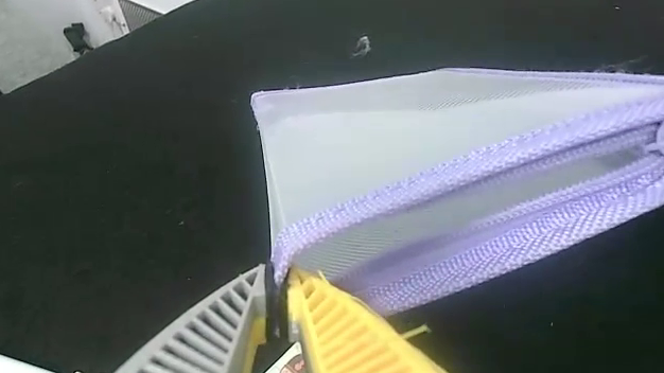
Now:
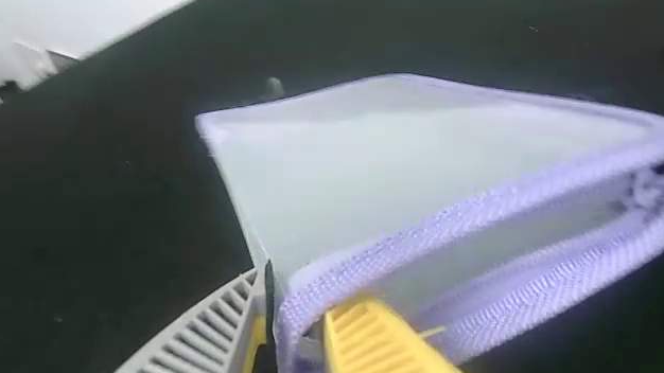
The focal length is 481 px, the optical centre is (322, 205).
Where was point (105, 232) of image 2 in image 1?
[219, 158]
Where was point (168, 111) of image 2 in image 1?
[269, 57]
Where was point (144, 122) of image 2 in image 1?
[248, 65]
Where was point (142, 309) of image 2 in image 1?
[255, 224]
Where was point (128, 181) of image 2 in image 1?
[236, 117]
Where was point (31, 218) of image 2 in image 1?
[154, 141]
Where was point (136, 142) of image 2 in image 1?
[241, 82]
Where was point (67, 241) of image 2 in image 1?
[187, 162]
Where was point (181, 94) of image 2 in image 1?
[282, 42]
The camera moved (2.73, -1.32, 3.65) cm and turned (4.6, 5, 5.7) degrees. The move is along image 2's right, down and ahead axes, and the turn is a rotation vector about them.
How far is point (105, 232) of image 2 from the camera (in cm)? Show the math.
In image 1: (219, 158)
Lens distortion: small
Without the rotation = (219, 158) rotated by (-4.6, -5, -5.7) degrees = (172, 209)
Parallax in x = 172 − 105 = 67 px
Pixels from centre = 172 − 322 = -150 px
Depth = (focal length × move right − pixels from centre × move ahead) ÷ parallax = (481 × 2.73 − (-150) × 3.65) ÷ 67 = (1313.13 − (-547.5)) ÷ 67 = 1860.63 ÷ 67 = 27.8 cm
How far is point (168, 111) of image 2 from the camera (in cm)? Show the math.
In image 1: (269, 57)
Lens distortion: small
Without the rotation = (269, 57) rotated by (-4.6, -5, -5.7) degrees = (215, 104)
Parallax in x = 215 − 168 = 47 px
Pixels from centre = 215 − 322 = -107 px
Depth = (focal length × move right − pixels from centre × move ahead) ÷ parallax = (481 × 2.73 − (-107) × 3.65) ÷ 47 = (1313.13 − (-390.55)) ÷ 47 = 1703.68 ÷ 47 = 36.2 cm
